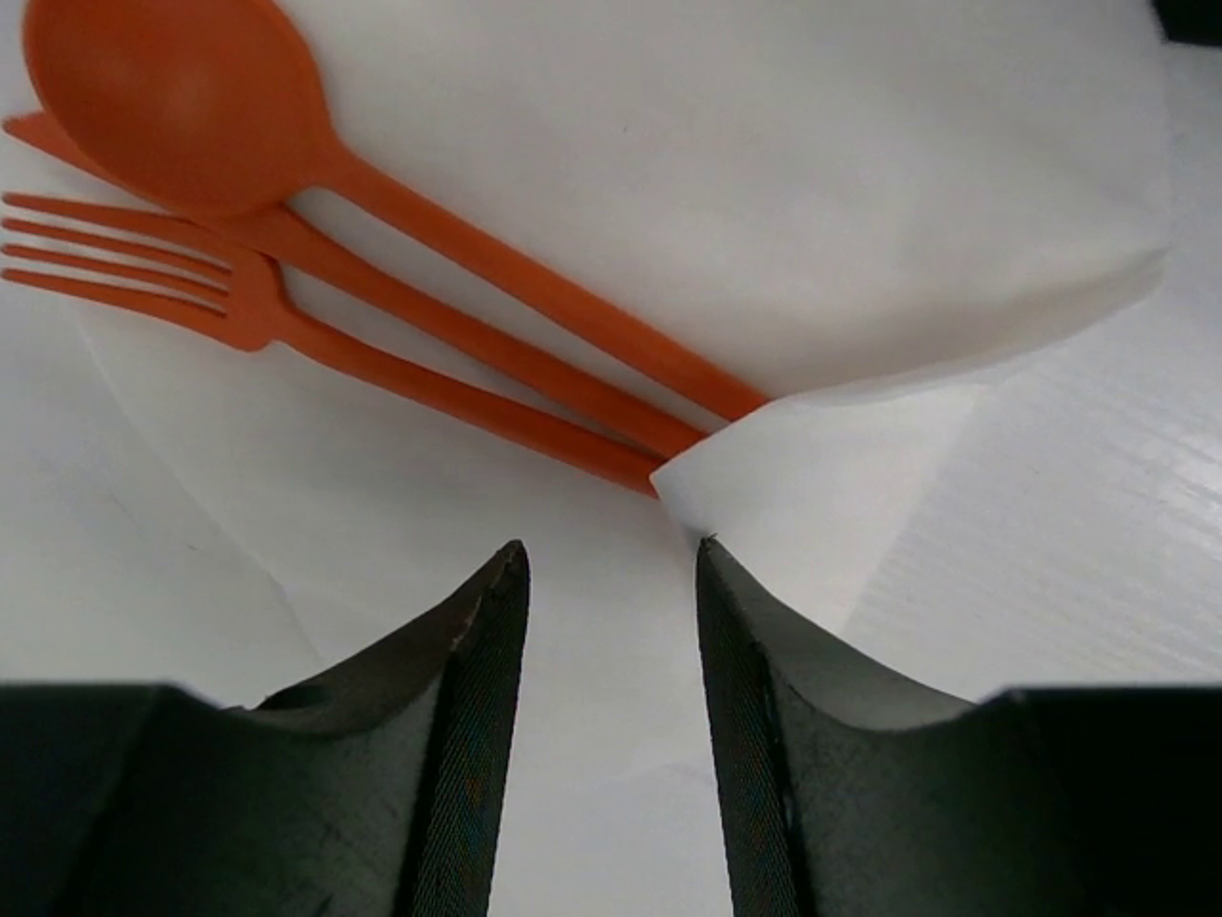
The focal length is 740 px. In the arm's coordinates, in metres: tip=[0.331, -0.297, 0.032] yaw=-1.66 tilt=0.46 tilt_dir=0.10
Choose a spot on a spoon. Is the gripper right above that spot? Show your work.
Spoon: at (172, 96)
Spot straight below the gripper: (612, 523)
Gap right in the picture ≈ -0.072 m
Gap up in the picture ≈ 0.085 m
Picture right, in the arm's axes = (cos(yaw), sin(yaw)) = (cos(-1.66), sin(-1.66)) = (-0.089, -0.996)
Picture up, in the arm's axes = (-sin(yaw), cos(yaw)) = (0.996, -0.089)
Move = gap right * picture right + gap up * picture up = -0.072 * (-0.089, -0.996) + 0.085 * (0.996, -0.089) = (0.091, 0.064) m
Goal = tip + move = (0.331, -0.297) + (0.091, 0.064) = (0.422, -0.233) m
Length of the move = sqrt(0.091^2 + 0.064^2) = 0.111 m
Lined up (within 0.02 m)? 0.111 >= 0.02, so no
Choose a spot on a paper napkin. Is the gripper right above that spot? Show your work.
Paper napkin: at (802, 191)
Spot straight below the gripper: (612, 523)
Gap right in the picture ≈ 0.035 m
Gap up in the picture ≈ 0.068 m
Picture right, in the arm's axes = (cos(yaw), sin(yaw)) = (cos(-1.66), sin(-1.66)) = (-0.089, -0.996)
Picture up, in the arm's axes = (-sin(yaw), cos(yaw)) = (0.996, -0.089)
Move = gap right * picture right + gap up * picture up = 0.035 * (-0.089, -0.996) + 0.068 * (0.996, -0.089) = (0.065, -0.041) m
Goal = tip + move = (0.331, -0.297) + (0.065, -0.041) = (0.396, -0.338) m
Length of the move = sqrt(0.065^2 + (-0.041)^2) = 0.077 m
Lined up (within 0.02 m)? 0.077 >= 0.02, so no
